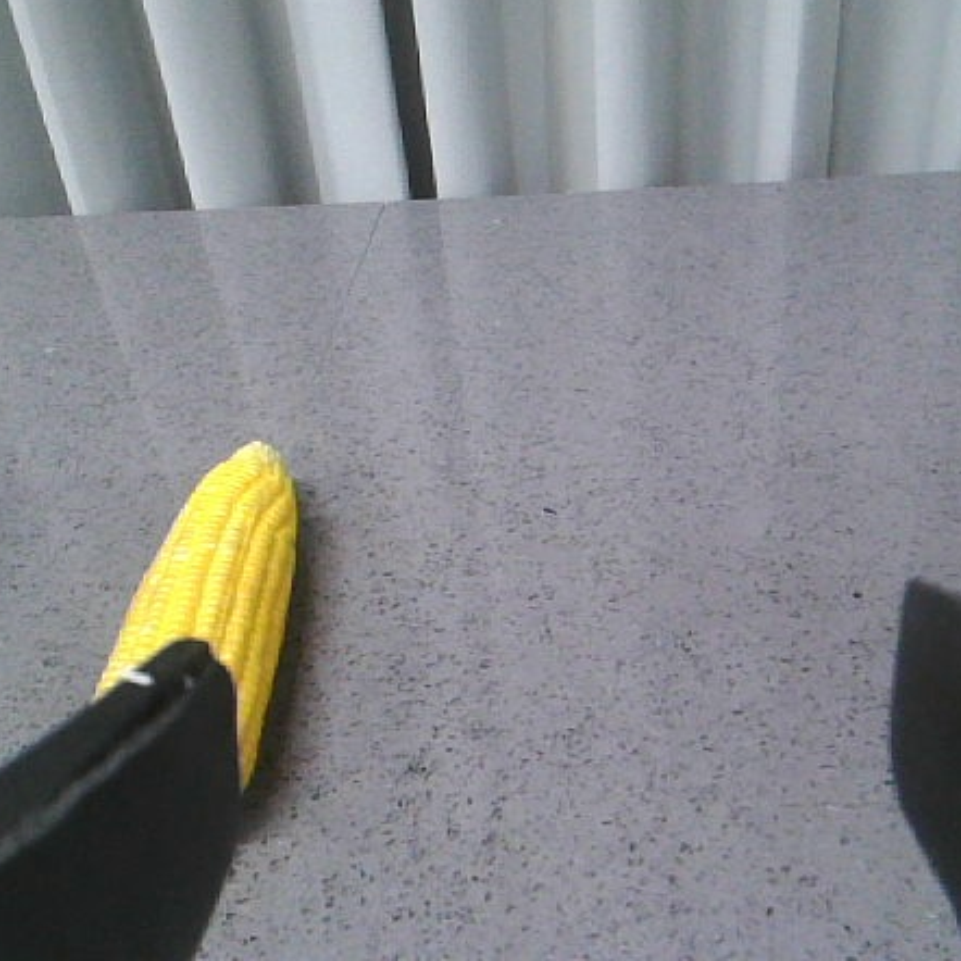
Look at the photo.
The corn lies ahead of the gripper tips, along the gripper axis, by 20.7 cm.
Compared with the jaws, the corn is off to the left.
